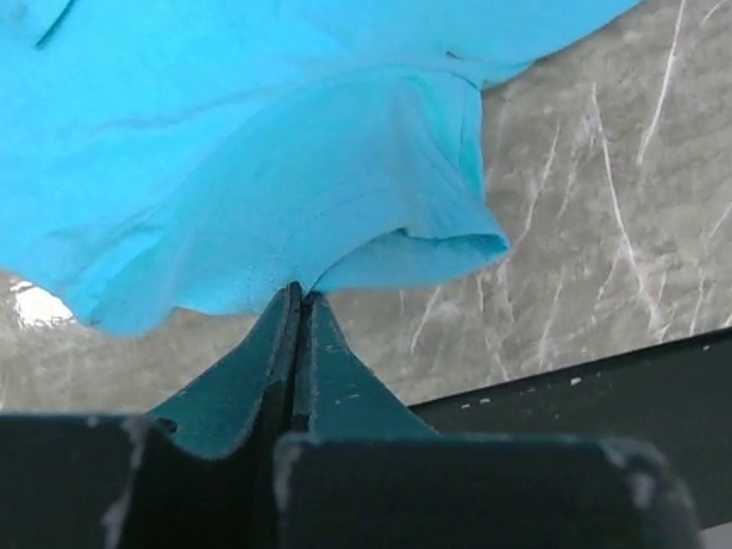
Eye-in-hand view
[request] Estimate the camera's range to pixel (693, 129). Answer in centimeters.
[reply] 35.2 cm
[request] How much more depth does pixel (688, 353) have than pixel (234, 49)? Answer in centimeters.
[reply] 8.6 cm
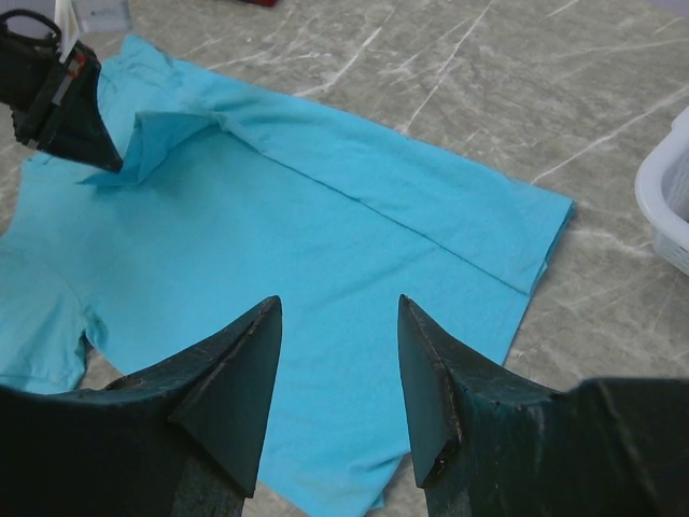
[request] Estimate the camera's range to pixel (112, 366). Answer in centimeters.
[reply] 43.3 cm
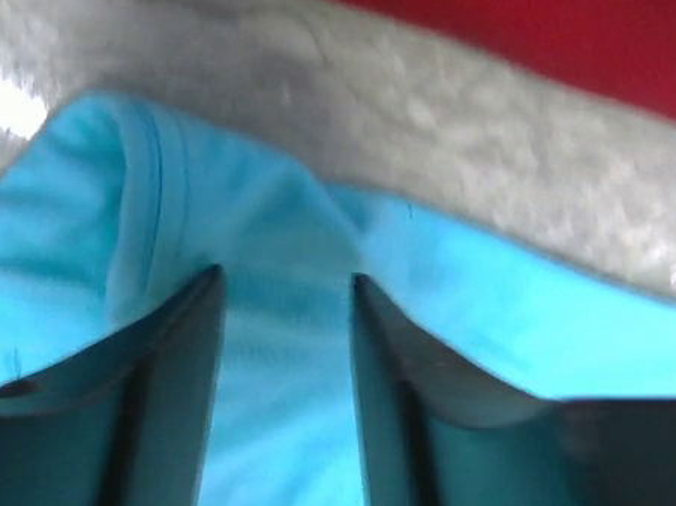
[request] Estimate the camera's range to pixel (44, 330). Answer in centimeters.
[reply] 13.8 cm
